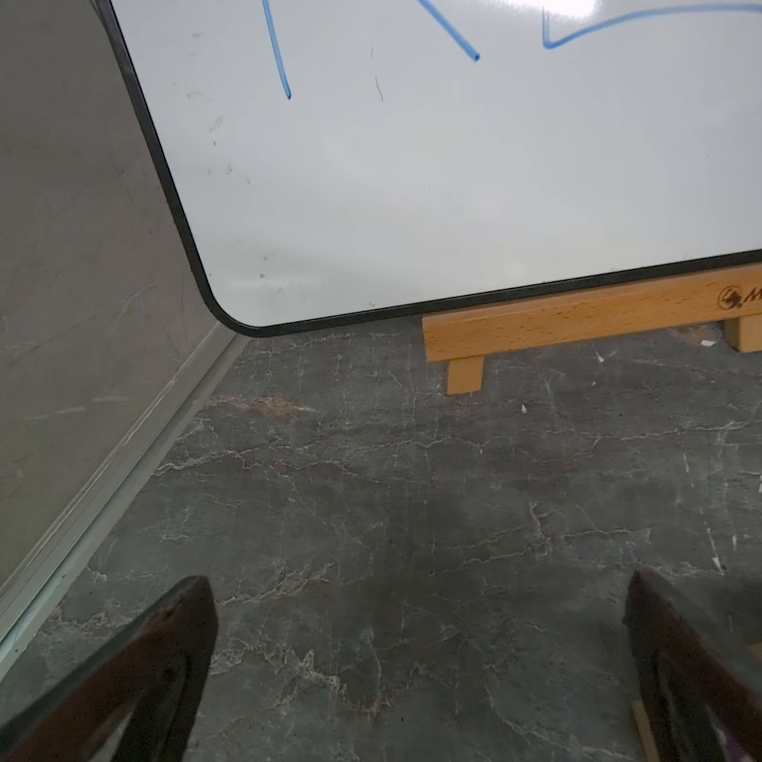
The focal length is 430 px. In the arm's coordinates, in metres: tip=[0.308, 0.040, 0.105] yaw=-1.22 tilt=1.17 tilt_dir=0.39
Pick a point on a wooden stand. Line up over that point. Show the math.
Wooden stand: pixel (743, 294)
Where the gripper would land: (445, 665)
Gap right in the picture ≈ 0.139 m
Gap up in the picture ≈ 0.116 m
Picture right, in the arm's axes = (cos(yaw), sin(yaw)) = (cos(-1.22), sin(-1.22)) = (0.344, -0.939)
Picture up, in the arm's axes = (-sin(yaw), cos(yaw)) = (0.939, 0.344)
Move = gap right × picture right + gap up × picture up = 0.139 × (0.344, -0.939) + 0.116 × (0.939, 0.344) = (0.157, -0.091) m
Target = tip + move = (0.308, 0.040) + (0.157, -0.091) = (0.465, -0.051) m
Length of the move = √(0.157² + (-0.091)²) = 0.181 m
Lined up to begin with (within 0.02 m)? 0.181 ≥ 0.02, so no
